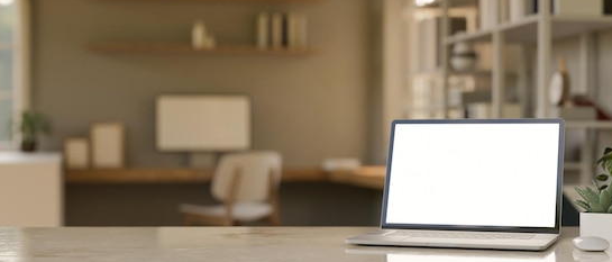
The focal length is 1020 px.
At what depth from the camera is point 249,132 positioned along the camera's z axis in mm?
6898

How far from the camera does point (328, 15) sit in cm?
695

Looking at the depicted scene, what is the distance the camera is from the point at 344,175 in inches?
237

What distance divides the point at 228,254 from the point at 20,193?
356cm

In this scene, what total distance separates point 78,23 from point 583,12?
3.89 metres

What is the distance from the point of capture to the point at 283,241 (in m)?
1.89

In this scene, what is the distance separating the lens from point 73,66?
6704 millimetres

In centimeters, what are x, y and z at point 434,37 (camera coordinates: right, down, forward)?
(68, -49, 540)

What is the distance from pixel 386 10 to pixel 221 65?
117 centimetres

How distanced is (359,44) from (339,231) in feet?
16.3

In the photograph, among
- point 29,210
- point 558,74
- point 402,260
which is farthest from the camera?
point 29,210

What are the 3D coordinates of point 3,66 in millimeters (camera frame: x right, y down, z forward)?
(-1995, -423, 6739)

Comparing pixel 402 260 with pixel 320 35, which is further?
pixel 320 35

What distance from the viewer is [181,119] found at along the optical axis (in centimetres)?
679

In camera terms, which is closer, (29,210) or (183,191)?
(29,210)

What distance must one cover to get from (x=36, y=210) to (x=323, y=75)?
8.22 feet

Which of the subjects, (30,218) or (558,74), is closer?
(558,74)

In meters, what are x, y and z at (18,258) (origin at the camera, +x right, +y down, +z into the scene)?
(-0.47, 0.21, 1.66)

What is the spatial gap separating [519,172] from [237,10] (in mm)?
5053

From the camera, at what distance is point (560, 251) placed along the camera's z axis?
1.74 meters

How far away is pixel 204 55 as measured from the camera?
6.82 m

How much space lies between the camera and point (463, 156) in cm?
199

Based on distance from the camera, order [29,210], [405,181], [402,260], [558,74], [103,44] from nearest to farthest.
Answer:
[402,260], [405,181], [558,74], [29,210], [103,44]
